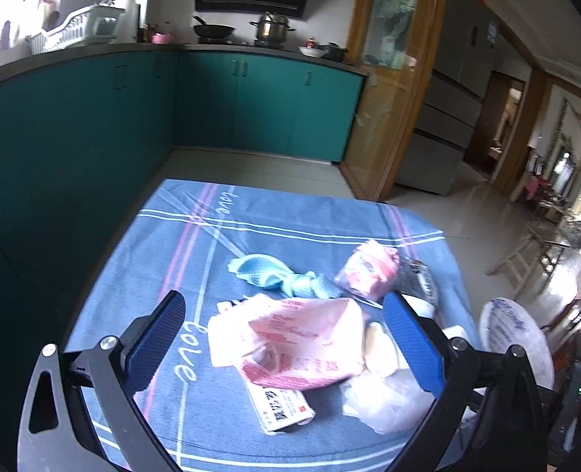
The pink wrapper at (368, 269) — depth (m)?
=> ~0.276 m.
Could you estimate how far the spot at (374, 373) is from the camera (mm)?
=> ~163 mm.
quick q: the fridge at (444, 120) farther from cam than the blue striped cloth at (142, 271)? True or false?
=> True.
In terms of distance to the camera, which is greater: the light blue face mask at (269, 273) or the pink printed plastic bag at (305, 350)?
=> The light blue face mask.
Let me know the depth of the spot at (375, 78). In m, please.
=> ~1.307 m.
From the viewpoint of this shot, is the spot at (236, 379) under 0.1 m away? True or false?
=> False.
